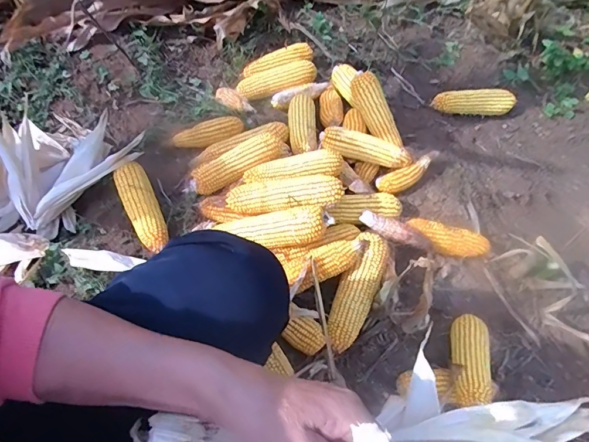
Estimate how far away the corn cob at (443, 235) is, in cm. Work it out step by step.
Opposite edges: (405, 223), (490, 244)
Actual span ≈ 17.4 cm
Apparent span = √((490 - 405)² + (244 - 223)²) = 88 px
Focal length ≈ 400 px
Distance = focal length × actual span / apparent span = 400 × 17.4 / 88 = 79.1 cm
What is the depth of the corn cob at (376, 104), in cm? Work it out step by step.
Opposite edges: (368, 70), (398, 147)
Actual span ≈ 18.5 cm
Apparent span = √((398 - 368)² + (147 - 70)²) = 83 px
Distance = focal length × actual span / apparent span = 400 × 18.5 / 83 = 89.2 cm
